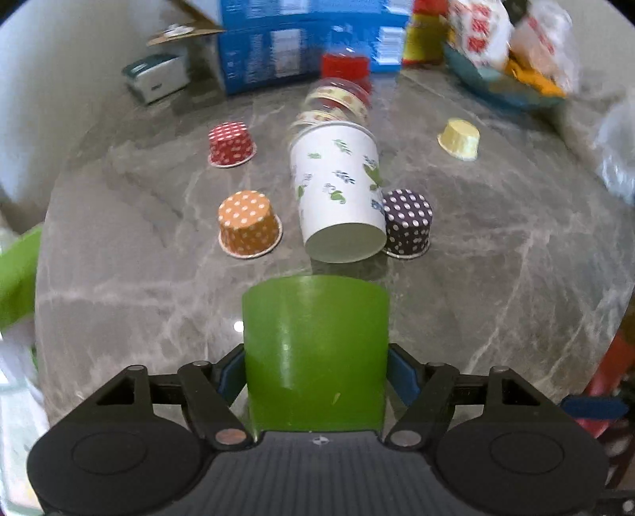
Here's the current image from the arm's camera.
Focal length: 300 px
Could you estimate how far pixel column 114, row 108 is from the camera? 15.0in
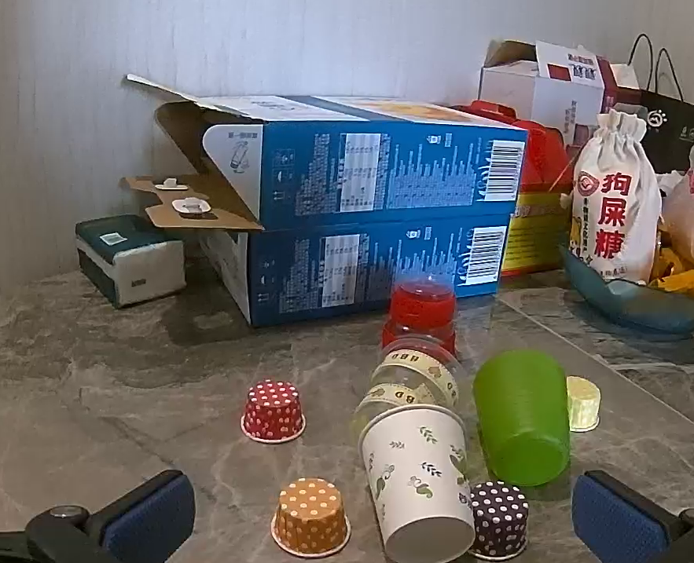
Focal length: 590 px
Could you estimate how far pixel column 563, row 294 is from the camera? 27.9in
